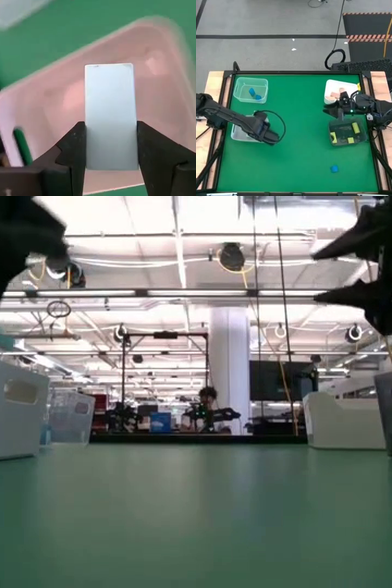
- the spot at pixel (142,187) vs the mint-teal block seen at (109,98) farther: spot at pixel (142,187)
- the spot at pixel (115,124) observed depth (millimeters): 100
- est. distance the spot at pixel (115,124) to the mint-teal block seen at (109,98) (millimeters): 16
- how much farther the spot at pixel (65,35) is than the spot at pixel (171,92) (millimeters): 40
